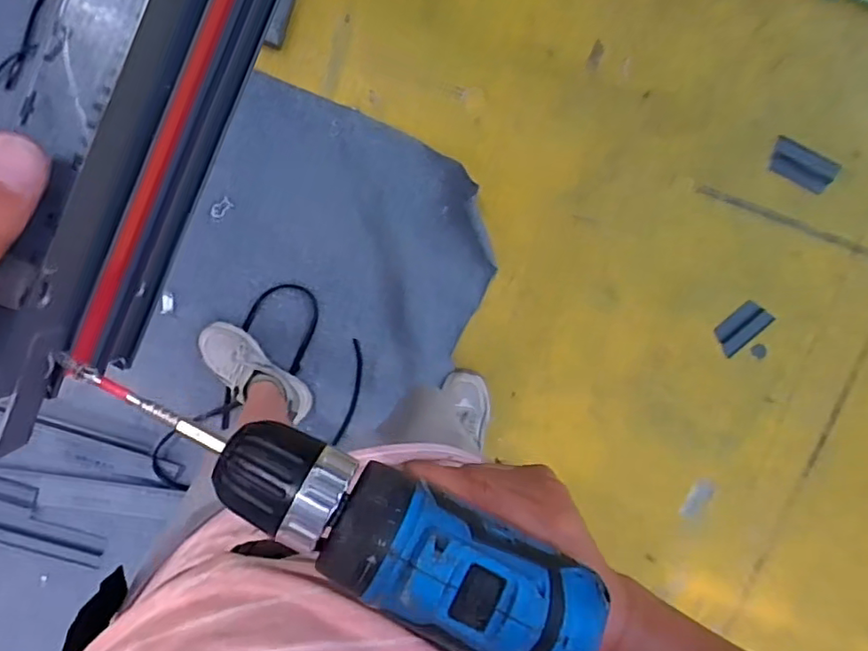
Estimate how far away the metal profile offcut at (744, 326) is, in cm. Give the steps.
Edges: (722, 353), (770, 313)
Real size ≈ 13.1 cm
Apparent size = sqrt((770 - 722)^2 + (353 - 313)^2) = 62 px
Focal length ≈ 600 px
Depth = focal length * real size / apparent size = 600 * 13.1 / 62 = 126.8 cm
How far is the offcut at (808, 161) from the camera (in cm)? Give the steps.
Edges: (772, 150), (833, 181)
Real size ≈ 13.9 cm
Apparent size = sqrt((833 - 772)^2 + (181 - 150)^2) = 68 px
Depth = focal length * real size / apparent size = 600 * 13.9 / 68 = 122.6 cm
